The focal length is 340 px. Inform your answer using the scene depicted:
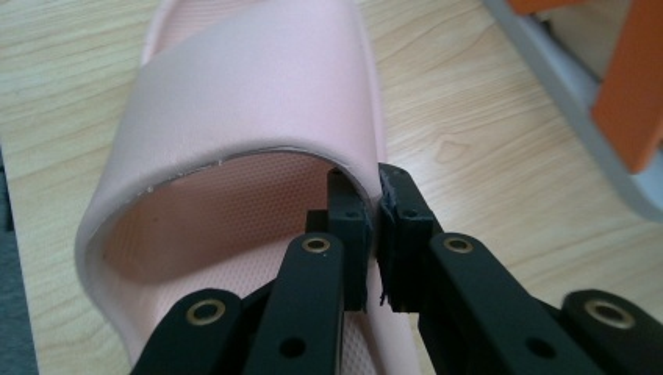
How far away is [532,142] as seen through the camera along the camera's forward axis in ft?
0.61

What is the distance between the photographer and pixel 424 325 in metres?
0.08

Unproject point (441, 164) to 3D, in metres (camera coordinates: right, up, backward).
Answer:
(0.057, 0.012, -0.175)

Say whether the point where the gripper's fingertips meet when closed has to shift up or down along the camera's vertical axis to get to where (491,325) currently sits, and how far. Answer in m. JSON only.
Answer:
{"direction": "down", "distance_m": 0.020}

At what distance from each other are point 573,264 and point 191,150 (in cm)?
18.0

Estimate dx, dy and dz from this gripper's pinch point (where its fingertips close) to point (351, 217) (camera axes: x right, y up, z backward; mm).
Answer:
(-5, -5, 31)

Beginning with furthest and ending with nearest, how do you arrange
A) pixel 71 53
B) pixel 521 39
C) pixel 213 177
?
pixel 521 39, pixel 71 53, pixel 213 177

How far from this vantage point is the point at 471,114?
0.19 m

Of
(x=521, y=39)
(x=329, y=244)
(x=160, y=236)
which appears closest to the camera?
(x=329, y=244)

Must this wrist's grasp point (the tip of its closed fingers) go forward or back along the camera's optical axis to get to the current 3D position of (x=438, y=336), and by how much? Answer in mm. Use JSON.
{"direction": "back", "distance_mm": 39}

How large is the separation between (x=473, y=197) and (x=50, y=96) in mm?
214

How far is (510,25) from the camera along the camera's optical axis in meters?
0.20

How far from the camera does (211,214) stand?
147 millimetres

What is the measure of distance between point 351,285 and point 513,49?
195 millimetres

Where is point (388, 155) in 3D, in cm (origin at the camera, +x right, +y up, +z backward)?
(2.9, 1.7, -17.5)

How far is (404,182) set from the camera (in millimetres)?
98

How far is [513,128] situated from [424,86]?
5.4 centimetres

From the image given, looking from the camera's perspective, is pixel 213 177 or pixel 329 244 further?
pixel 213 177

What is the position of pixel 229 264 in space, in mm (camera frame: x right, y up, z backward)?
(-42, -32, -140)

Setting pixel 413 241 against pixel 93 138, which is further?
pixel 93 138

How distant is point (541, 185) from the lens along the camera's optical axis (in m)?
0.18

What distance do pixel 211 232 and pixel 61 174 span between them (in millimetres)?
76

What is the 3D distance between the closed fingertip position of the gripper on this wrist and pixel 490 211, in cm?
9.1

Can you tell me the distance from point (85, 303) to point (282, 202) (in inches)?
3.54

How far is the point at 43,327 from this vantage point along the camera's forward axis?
13.3 cm

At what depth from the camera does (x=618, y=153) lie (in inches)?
6.78
